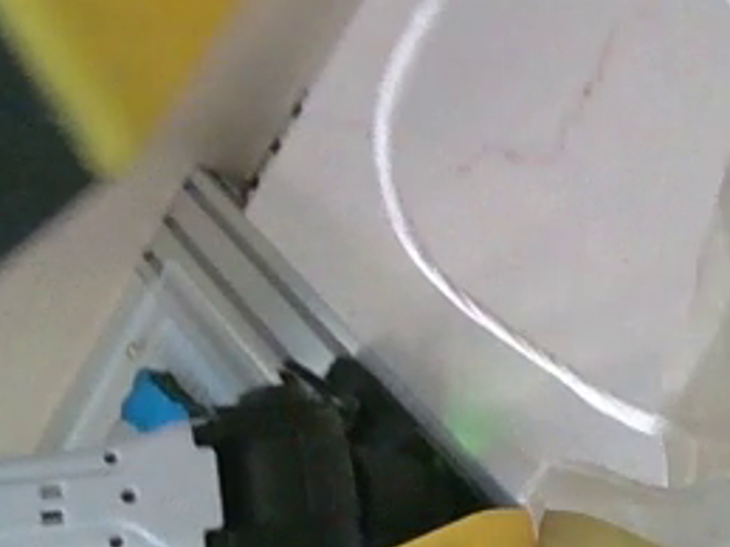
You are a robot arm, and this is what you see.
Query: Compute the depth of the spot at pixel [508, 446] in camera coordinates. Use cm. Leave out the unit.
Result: 57.5
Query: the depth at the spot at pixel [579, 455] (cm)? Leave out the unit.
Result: 54.5
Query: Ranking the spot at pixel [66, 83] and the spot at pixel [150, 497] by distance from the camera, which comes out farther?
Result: spot at pixel [150, 497]
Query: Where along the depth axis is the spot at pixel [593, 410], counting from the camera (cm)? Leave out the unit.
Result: 54.4
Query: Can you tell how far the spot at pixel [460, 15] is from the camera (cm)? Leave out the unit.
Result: 65.3
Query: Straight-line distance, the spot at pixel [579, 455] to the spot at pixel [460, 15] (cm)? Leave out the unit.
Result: 27.1
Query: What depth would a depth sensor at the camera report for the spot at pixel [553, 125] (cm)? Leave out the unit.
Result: 59.0
